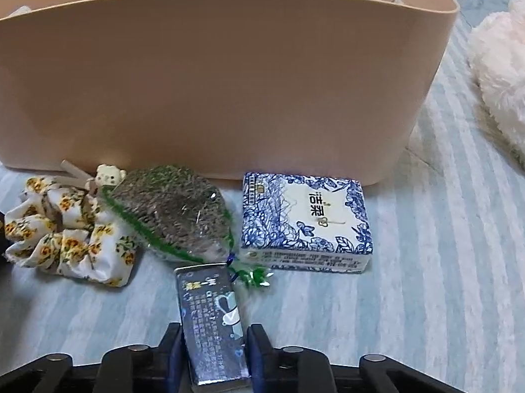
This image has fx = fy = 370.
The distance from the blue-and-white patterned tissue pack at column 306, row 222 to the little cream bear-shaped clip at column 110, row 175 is 11cm.
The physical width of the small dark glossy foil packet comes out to 2cm.
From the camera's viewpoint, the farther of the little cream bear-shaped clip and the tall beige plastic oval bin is the little cream bear-shaped clip.
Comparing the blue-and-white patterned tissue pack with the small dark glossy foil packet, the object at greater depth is the blue-and-white patterned tissue pack.
